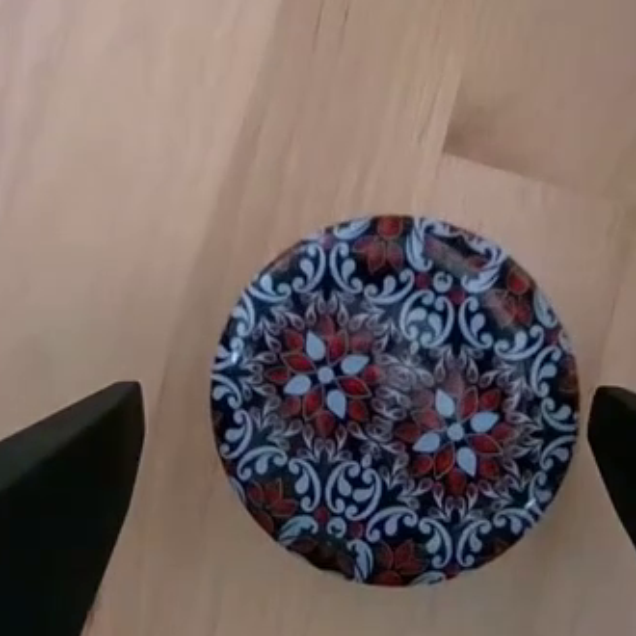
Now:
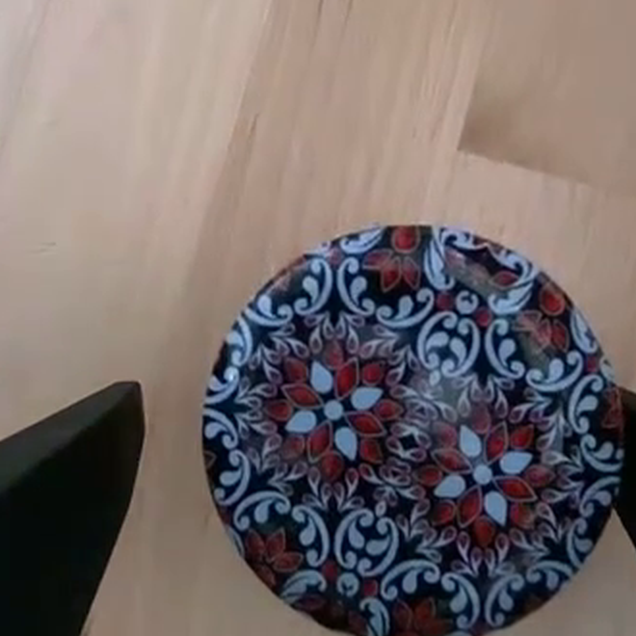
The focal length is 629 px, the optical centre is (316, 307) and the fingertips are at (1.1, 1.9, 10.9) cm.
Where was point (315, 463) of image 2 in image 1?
[309, 421]
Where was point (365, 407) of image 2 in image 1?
[353, 372]
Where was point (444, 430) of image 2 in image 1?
[422, 393]
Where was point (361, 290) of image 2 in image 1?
[350, 270]
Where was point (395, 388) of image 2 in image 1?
[380, 356]
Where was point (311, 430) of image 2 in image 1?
[306, 392]
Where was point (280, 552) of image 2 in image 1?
[277, 499]
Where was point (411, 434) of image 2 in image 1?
[393, 396]
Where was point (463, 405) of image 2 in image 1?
[439, 371]
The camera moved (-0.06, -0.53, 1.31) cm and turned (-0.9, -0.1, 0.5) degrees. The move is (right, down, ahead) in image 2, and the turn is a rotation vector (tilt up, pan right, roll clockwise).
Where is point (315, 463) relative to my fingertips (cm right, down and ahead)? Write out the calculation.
Same point in image 1: (309, 421)
Lens distortion: small
With the camera's turn undone = (309, 421) rotated by (0.9, 0.1, -0.5) degrees = (311, 411)
Disparity in y = 411 - 463 = -52 px
Pixels from centre = 411 - 307 = 104 px
Depth = (focal length · move down - pixels from centre · move ahead) / disparity = (629 · (-0.53) - 104 · 1.31) / (-52) = (-333.37 - 136.24) / (-52) = -469.61 / (-52) = 9.0 cm
Right of the camera = (x - centre x) · depth / focal length = (315 - 316) · 9.0 / 629 = 0.0 cm
Down from the camera = (y - centre y) · depth / focal length = (463 - 307) · 9.0 / 629 = 2.2 cm
From the fingertips = (right, down, depth) - fingertips = (0.0, 2.2, 9.0) - (1.1, 1.9, 10.9) = (-1.1, 0.3, -1.9) cm
Between the fingers? yes
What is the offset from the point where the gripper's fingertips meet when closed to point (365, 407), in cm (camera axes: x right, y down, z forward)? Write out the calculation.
Same point in image 1: (353, 372)
Lens distortion: small
With the camera's turn undone = (353, 372) rotated by (0.9, 0.1, -0.5) degrees = (355, 362)
Disparity in y = 362 - 407 = -45 px
Pixels from centre = 362 - 307 = 55 px
Depth = (focal length · move down - pixels from centre · move ahead) / disparity = (629 · (-0.53) - 55 · 1.31) / (-45) = (-333.37 - 72.05) / (-45) = -405.42 / (-45) = 9.0 cm
Right of the camera = (x - centre x) · depth / focal length = (365 - 316) · 9.0 / 629 = 0.7 cm
Down from the camera = (y - centre y) · depth / focal length = (407 - 307) · 9.0 / 629 = 1.4 cm
From the fingertips = (right, down, depth) - fingertips = (0.7, 1.4, 9.0) - (1.1, 1.9, 10.9) = (-0.4, -0.5, -1.9) cm
Between the fingers? maybe
